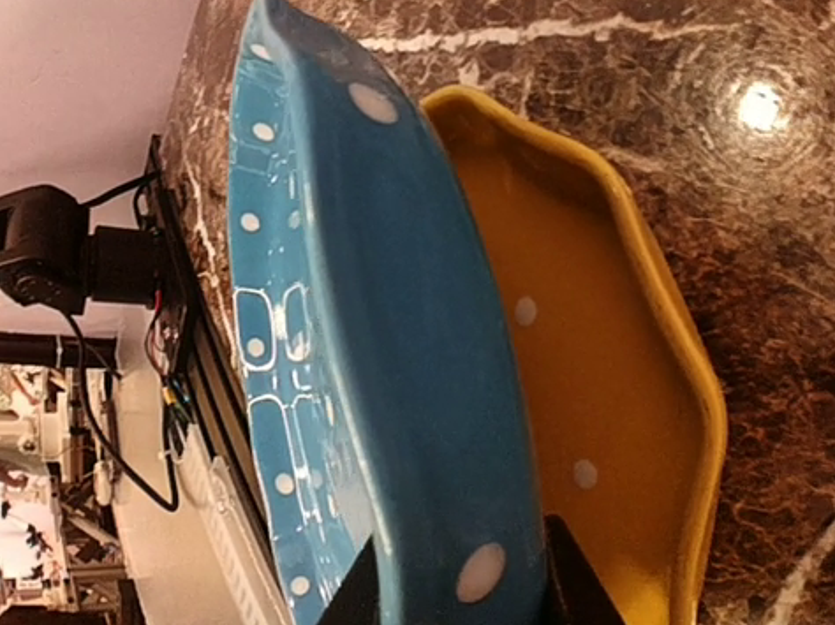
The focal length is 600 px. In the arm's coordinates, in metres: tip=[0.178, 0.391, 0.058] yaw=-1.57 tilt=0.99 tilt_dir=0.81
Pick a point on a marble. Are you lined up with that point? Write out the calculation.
Marble: pixel (781, 9)
Going straight down, the gripper lands at: (615, 494)
Offset right in the picture ≈ 0.044 m
Offset up in the picture ≈ 0.100 m
Picture right, in the arm's axes = (cos(yaw), sin(yaw)) = (cos(-1.57), sin(-1.57)) = (0.001, -1.000)
Picture up, in the arm's axes = (-sin(yaw), cos(yaw)) = (1.000, 0.001)
Move = offset right * picture right + offset up * picture up = 0.044 * (0.001, -1.000) + 0.100 * (1.000, 0.001) = (0.100, -0.044) m
New position = tip + move = (0.178, 0.391) + (0.100, -0.044) = (0.278, 0.347) m
Length of the move = sqrt(0.100^2 + (-0.044)^2) = 0.109 m
Lined up (within 0.02 m)? 0.109 >= 0.02, so no
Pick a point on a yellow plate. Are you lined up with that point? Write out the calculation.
Yellow plate: pixel (624, 400)
Going straight down, the gripper lands at: (615, 494)
Offset right in the picture ≈ 0.002 m
Offset up in the picture ≈ 0.021 m
Picture right, in the arm's axes = (cos(yaw), sin(yaw)) = (cos(-1.57), sin(-1.57)) = (0.001, -1.000)
Picture up, in the arm's axes = (-sin(yaw), cos(yaw)) = (1.000, 0.001)
Move = offset right * picture right + offset up * picture up = 0.002 * (0.001, -1.000) + 0.021 * (1.000, 0.001) = (0.021, -0.002) m
New position = tip + move = (0.178, 0.391) + (0.021, -0.002) = (0.199, 0.389) m
Length of the move = sqrt(0.021^2 + (-0.002)^2) = 0.021 m
Lined up (within 0.02 m)? 0.021 >= 0.02, so no
